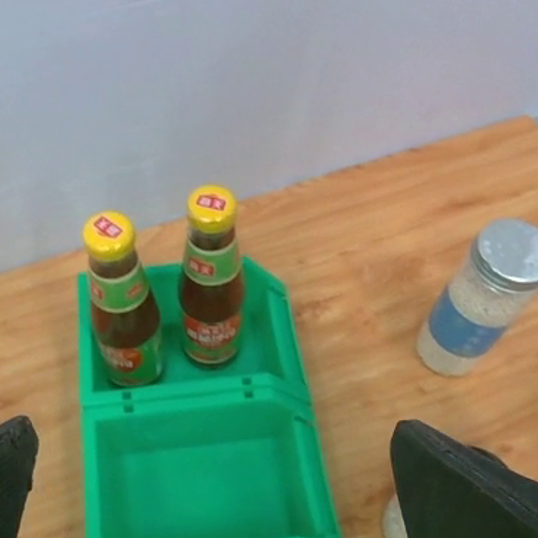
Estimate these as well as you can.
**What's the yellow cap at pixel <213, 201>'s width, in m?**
Looks like 0.031 m.

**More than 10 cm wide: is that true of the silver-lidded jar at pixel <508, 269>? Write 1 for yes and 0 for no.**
0

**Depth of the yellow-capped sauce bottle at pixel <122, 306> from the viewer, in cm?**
About 43.4 cm.

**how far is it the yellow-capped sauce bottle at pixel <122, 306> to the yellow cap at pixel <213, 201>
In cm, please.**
Looks like 9.5 cm.

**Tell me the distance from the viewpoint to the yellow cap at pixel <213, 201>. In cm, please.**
The yellow cap at pixel <213, 201> sits about 40.5 cm away.

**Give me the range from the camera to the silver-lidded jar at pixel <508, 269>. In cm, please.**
Roughly 43.7 cm.

